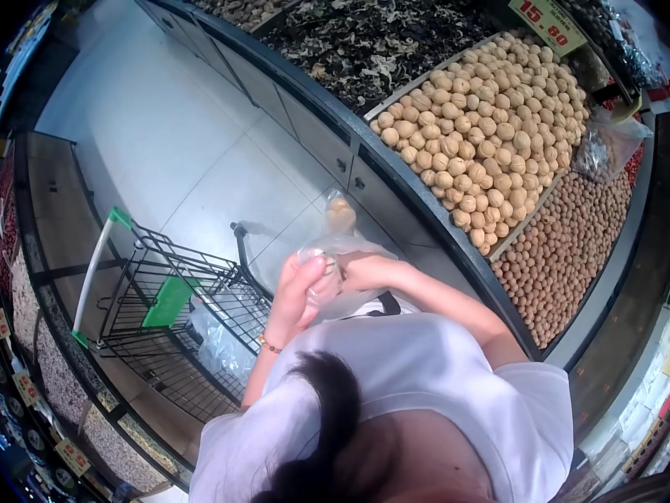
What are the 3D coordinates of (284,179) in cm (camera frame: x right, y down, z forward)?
(-27.0, -38.2, 131.6)

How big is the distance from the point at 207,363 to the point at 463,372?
0.933 meters

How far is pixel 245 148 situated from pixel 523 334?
1486mm

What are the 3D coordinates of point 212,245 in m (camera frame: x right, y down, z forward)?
(-0.690, -0.037, 1.344)

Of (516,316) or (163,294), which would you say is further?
(163,294)

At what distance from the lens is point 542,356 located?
0.503 metres

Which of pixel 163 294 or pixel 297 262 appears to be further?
pixel 163 294

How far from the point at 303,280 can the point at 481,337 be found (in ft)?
0.912

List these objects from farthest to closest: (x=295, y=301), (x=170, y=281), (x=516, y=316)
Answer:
(x=170, y=281), (x=516, y=316), (x=295, y=301)

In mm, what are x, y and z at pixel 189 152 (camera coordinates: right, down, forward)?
(-848, -581, 1247)

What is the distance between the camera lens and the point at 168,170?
4.067 ft

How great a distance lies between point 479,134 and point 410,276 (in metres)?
0.314

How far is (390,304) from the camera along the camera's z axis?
16.38 inches

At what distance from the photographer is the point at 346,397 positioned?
16.9 centimetres

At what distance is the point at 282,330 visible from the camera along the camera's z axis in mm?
297

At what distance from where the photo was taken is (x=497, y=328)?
323 millimetres

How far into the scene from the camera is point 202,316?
86.7 cm

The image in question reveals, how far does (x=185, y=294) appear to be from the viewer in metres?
0.795

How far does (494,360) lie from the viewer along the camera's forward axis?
32.6 centimetres

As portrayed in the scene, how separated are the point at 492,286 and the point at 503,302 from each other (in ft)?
0.186

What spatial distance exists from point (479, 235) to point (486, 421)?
0.410 metres

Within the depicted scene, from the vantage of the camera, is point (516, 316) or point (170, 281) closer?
point (516, 316)

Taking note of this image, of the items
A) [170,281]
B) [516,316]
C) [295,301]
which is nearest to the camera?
[295,301]
